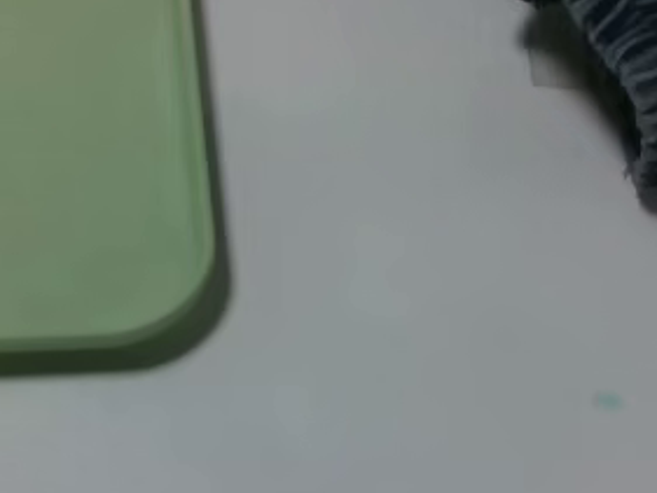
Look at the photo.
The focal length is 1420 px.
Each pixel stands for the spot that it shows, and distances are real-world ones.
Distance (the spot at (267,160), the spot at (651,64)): 12 cm
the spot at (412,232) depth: 44 cm
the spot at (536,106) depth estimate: 47 cm
